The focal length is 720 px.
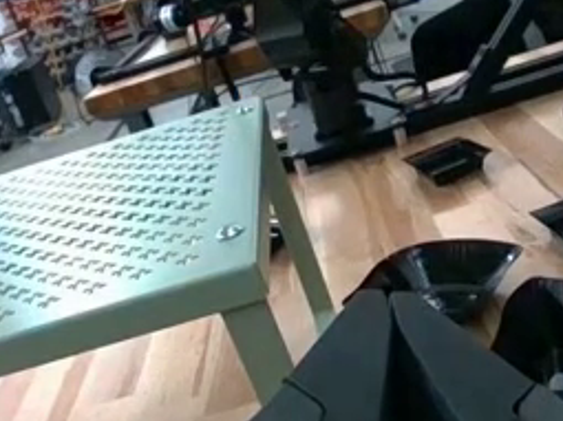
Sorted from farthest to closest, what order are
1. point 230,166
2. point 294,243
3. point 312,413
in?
point 294,243, point 230,166, point 312,413

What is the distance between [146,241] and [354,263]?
0.311m

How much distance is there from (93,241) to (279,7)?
44.8cm

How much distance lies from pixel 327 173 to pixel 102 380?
36.2 centimetres

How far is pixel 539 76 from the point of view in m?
0.813

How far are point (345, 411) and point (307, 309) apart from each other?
46.0 centimetres

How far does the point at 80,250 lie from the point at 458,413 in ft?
0.825

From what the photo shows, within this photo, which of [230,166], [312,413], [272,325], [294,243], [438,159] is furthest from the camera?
[438,159]

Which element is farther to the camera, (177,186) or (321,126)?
(321,126)

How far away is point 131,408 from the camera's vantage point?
0.485 m

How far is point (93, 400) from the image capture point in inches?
20.10

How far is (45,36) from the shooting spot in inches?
169.38

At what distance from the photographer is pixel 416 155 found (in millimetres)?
735

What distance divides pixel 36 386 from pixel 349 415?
0.538 m

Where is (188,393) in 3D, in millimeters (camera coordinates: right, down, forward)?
(-60, 121, 478)

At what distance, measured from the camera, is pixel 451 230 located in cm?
56.4

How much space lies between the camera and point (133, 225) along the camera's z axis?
0.999 feet

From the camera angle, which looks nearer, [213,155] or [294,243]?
[213,155]

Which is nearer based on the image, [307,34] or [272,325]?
[272,325]

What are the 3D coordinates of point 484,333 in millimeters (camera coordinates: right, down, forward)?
(121, 74, 419)

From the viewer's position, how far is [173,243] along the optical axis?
10.64 inches

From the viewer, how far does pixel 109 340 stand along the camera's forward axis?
0.792 ft

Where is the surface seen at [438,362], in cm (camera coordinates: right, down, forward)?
(1.8, 1.7, 8.0)
